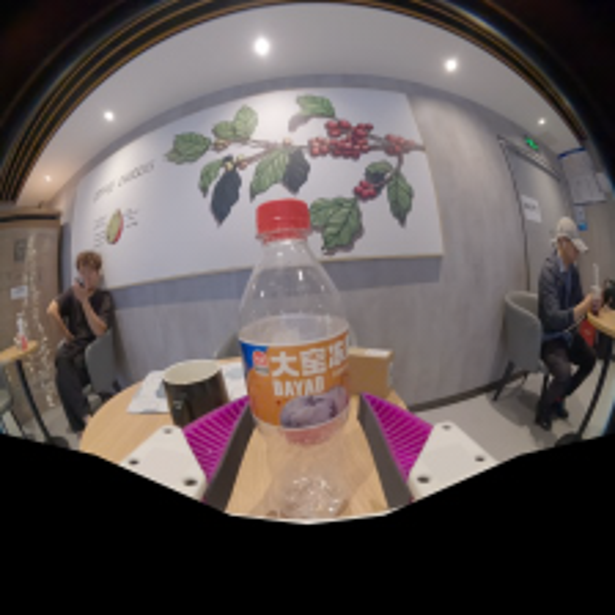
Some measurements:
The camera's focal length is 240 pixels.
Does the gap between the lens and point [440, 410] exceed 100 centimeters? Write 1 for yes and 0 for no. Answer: 1
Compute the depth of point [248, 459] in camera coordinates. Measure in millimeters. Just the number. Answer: 227
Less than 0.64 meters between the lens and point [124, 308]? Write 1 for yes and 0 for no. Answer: 0
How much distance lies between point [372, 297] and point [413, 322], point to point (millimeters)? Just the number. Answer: 306
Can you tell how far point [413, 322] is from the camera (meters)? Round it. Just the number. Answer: 1.34
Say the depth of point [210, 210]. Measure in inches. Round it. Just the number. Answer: 48
